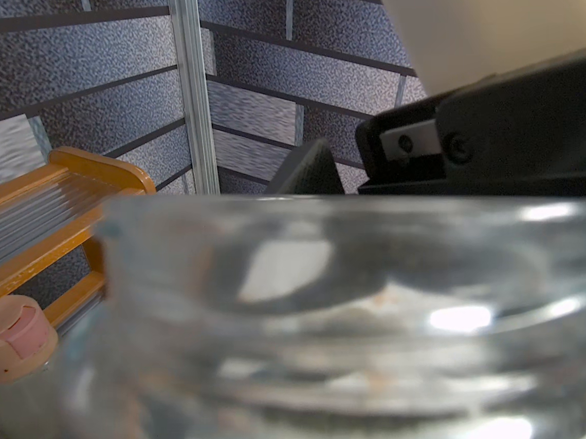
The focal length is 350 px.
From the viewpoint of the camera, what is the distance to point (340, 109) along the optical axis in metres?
0.65

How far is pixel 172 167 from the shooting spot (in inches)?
30.09

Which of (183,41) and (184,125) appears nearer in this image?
(183,41)

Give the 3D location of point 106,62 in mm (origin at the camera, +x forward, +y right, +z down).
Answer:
(584, -265, -212)

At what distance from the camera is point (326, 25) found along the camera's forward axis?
0.59 meters

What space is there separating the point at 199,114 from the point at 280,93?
181 millimetres

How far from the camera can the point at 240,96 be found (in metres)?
0.72

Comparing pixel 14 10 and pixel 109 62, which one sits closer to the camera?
pixel 14 10

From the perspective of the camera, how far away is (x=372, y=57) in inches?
23.01

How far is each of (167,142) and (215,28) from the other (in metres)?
0.22

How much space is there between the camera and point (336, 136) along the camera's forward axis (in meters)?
0.68

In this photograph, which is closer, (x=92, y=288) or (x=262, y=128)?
(x=92, y=288)

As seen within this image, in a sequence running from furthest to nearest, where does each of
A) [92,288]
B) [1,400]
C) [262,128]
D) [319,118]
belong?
1. [262,128]
2. [319,118]
3. [92,288]
4. [1,400]

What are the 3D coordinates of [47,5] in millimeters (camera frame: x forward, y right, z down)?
(497, -287, -238)

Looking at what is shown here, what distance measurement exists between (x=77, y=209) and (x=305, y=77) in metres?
0.44

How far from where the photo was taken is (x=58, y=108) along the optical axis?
1.749ft

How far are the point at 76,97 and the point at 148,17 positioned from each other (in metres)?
0.18

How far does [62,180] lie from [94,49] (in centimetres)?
27.1

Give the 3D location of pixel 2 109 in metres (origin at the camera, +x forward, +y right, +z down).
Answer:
(0.477, -0.326, -0.116)

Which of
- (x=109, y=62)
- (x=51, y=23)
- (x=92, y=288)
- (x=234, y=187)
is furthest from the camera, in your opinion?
(x=234, y=187)

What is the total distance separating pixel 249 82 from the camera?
0.70m

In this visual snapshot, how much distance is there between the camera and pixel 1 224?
12.58 inches

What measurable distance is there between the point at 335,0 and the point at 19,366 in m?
0.58
